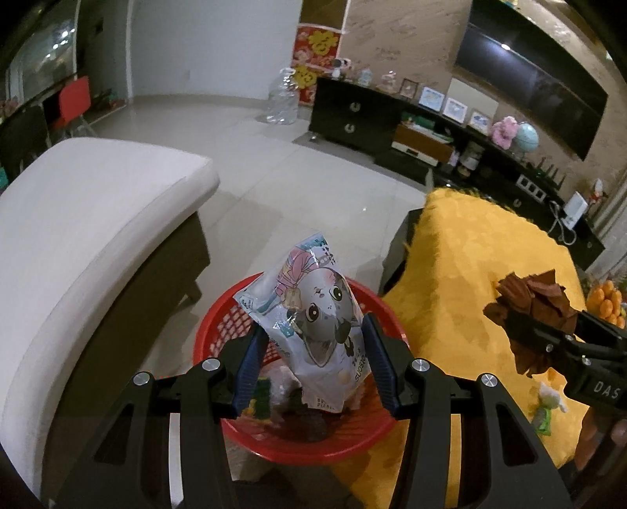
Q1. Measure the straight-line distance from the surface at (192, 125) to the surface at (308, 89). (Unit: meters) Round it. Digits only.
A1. 0.91

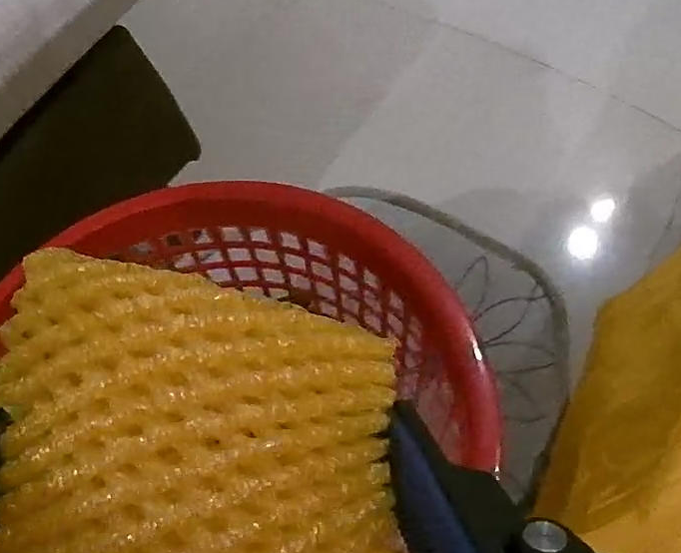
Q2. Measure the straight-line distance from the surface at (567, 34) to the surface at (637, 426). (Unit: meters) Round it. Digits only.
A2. 0.69

